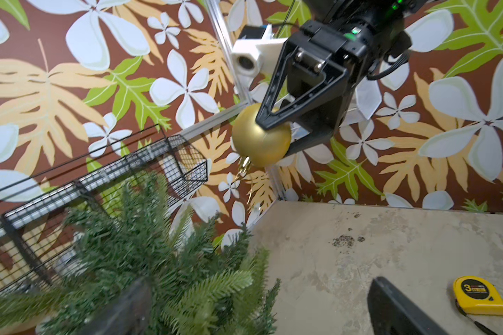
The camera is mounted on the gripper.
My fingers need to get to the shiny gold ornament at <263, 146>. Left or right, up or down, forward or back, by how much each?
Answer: right by 0.2 cm; up by 0.6 cm; forward by 12.4 cm
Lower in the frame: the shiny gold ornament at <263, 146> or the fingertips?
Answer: the fingertips
